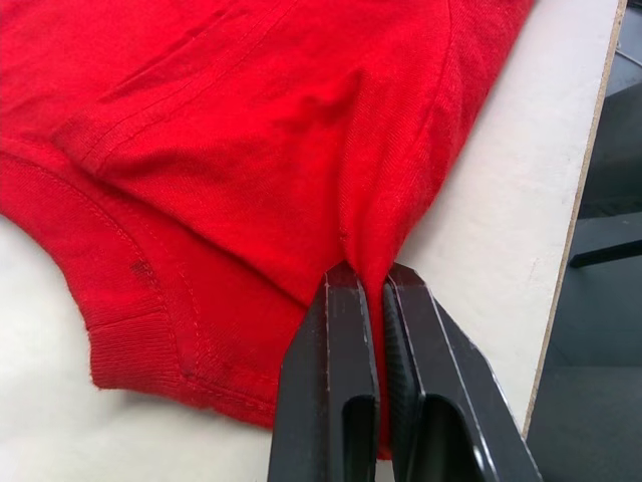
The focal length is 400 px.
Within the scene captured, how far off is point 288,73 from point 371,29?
3.3 centimetres

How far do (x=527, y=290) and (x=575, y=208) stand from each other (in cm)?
3.7

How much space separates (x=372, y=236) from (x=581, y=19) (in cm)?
15.9

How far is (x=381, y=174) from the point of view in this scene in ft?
0.315

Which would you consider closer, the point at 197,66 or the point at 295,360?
the point at 295,360

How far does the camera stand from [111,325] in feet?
0.309

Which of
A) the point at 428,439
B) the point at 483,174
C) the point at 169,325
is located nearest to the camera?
the point at 428,439

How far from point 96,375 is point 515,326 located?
10.5 centimetres

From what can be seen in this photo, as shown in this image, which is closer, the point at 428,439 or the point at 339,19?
the point at 428,439

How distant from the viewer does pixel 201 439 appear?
0.095 metres

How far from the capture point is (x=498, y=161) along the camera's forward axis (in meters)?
0.133

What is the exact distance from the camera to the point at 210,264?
0.104 meters

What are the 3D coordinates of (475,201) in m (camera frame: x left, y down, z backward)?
(-0.049, -0.012, -0.125)

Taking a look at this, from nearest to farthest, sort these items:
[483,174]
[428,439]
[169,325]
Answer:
[428,439] < [169,325] < [483,174]

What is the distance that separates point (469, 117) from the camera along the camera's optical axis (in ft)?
0.394

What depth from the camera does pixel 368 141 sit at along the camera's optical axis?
0.106 m

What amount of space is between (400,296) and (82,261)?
8.7cm

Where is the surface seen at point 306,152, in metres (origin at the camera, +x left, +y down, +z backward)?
(0.005, -0.027, -0.120)

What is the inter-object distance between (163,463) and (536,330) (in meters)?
0.100

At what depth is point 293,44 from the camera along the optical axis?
14.3cm

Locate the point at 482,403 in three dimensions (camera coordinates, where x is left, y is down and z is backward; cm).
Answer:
(-2.3, 2.4, -5.7)

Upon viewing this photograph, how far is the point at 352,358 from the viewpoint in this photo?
0.202ft

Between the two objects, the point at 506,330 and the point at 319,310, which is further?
the point at 506,330
